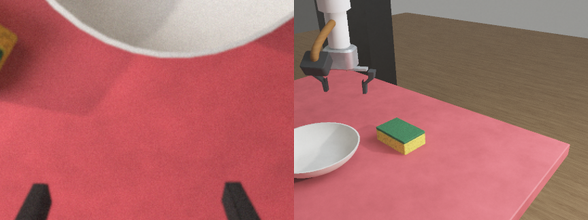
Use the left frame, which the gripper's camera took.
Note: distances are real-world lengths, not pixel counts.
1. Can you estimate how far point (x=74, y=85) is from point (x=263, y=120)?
Roughly 6.0 inches
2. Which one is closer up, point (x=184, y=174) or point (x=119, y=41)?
Point (x=119, y=41)
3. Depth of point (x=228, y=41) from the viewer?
Roughly 6.1 inches
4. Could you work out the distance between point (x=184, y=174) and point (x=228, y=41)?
Roughly 5.7 inches
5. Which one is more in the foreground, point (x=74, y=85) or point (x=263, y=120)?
Point (x=74, y=85)
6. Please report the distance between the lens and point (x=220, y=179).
Roughly 10.7 inches
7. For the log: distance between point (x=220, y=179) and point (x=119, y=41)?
Roughly 7.0 inches
